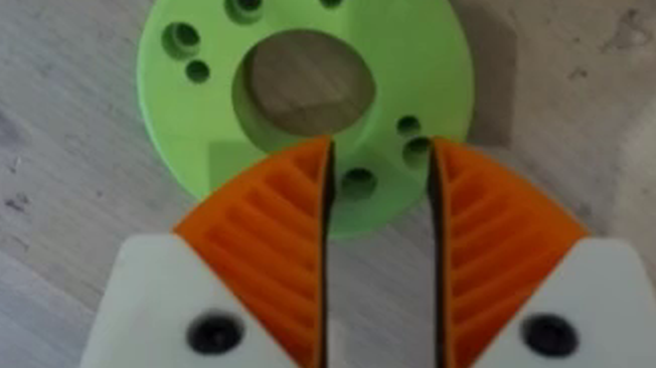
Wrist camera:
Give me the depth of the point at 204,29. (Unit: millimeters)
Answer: 201 mm
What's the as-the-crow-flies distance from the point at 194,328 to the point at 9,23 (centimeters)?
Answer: 13.3 cm
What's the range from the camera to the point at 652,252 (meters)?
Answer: 0.228 m
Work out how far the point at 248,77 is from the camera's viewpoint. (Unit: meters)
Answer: 0.215 m
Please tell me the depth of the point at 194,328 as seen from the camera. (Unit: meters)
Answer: 0.118 m
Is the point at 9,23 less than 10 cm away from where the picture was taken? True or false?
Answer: false
